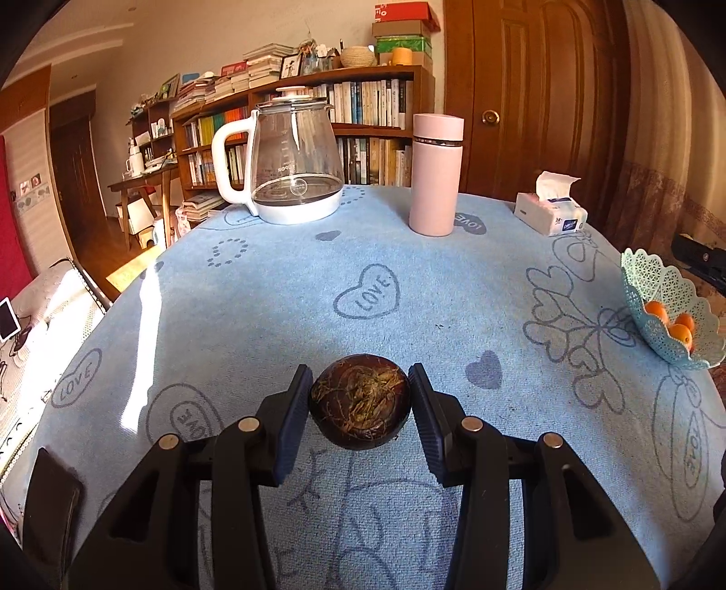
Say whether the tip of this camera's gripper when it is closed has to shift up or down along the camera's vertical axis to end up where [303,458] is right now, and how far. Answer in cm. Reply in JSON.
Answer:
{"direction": "down", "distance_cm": 5.8}

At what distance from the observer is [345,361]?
0.114 metres

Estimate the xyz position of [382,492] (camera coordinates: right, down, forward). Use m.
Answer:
(0.012, 0.106, 0.126)

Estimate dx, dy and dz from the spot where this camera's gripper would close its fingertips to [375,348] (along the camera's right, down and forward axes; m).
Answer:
(0.012, 0.003, 0.080)

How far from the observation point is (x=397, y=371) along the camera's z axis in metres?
0.111

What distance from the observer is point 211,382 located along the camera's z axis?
0.178m

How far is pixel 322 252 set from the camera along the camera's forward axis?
1.039ft

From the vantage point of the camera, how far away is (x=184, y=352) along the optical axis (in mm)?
197

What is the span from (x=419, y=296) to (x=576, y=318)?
17.6cm

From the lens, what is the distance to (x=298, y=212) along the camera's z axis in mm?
381

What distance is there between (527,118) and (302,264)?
3.769 ft

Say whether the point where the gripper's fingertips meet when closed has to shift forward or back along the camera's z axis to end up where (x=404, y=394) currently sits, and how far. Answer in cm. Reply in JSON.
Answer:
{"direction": "back", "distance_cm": 2.5}

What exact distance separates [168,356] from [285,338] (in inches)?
4.21

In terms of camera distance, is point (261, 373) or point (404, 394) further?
point (261, 373)

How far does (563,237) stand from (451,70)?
37.88 inches

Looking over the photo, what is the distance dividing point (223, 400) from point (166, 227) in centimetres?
201.5

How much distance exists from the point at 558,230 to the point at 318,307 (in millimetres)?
416

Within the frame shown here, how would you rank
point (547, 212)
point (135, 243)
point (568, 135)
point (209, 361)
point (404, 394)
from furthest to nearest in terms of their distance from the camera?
1. point (135, 243)
2. point (568, 135)
3. point (547, 212)
4. point (209, 361)
5. point (404, 394)

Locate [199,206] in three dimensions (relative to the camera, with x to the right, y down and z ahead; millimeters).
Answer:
(-1057, -608, 1547)

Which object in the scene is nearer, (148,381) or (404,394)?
(404,394)

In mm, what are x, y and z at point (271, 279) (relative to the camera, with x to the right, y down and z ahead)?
(-92, -20, 277)

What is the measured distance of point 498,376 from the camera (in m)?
0.187

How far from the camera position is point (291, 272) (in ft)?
0.945

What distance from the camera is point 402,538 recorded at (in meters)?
0.102

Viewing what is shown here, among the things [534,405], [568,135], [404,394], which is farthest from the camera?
[568,135]

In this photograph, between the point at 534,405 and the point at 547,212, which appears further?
the point at 547,212

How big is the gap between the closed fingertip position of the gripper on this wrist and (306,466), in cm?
6.9
